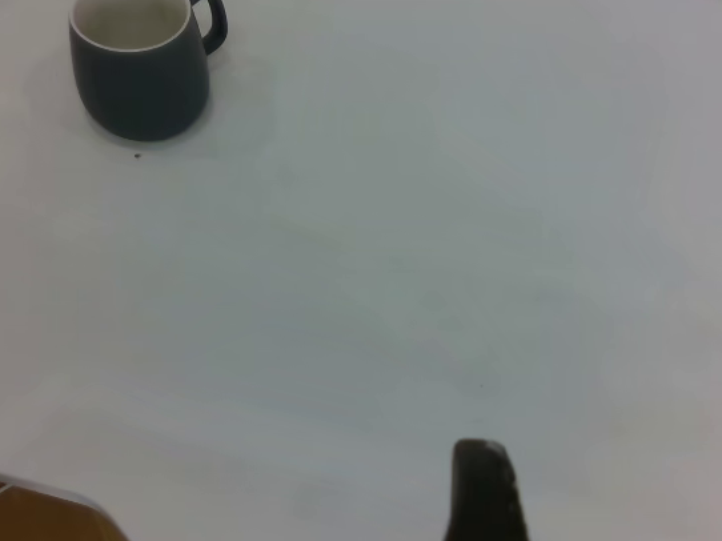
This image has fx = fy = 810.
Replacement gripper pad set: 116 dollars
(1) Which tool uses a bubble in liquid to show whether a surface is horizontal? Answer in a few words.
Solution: A spirit level
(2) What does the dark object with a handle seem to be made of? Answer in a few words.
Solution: Glazed ceramic
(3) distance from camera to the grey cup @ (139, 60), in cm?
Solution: It's 53.4 centimeters away.
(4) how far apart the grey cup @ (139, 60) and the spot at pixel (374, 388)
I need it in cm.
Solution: Straight line: 26.4 centimeters.
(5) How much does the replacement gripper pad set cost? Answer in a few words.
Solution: 116 dollars
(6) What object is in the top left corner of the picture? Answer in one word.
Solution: Mug
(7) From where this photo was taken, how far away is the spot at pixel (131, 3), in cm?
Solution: Roughly 57.2 centimeters.
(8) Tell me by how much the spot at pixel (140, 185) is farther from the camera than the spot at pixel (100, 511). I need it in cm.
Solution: 11.9 centimeters more distance.
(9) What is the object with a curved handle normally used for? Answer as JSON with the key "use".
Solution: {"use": "holding hot drinks"}
